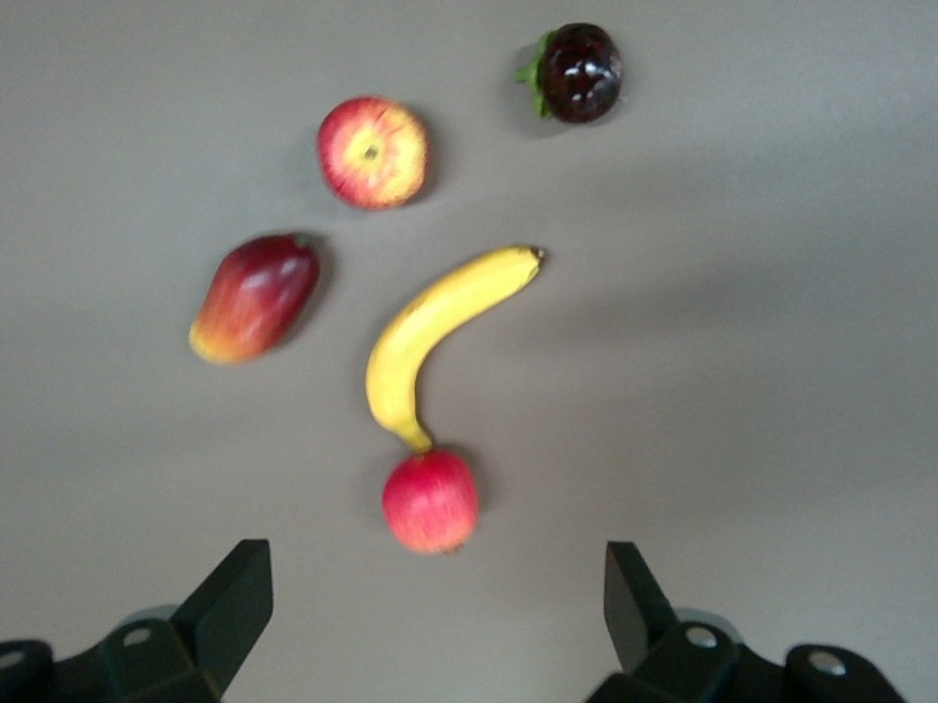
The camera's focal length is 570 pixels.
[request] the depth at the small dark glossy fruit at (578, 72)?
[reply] Approx. 36.1 cm
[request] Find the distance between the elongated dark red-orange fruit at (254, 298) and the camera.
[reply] Approx. 41.0 cm
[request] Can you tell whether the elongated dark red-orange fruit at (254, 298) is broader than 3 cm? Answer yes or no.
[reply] Yes
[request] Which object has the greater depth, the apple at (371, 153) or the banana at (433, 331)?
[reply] The banana
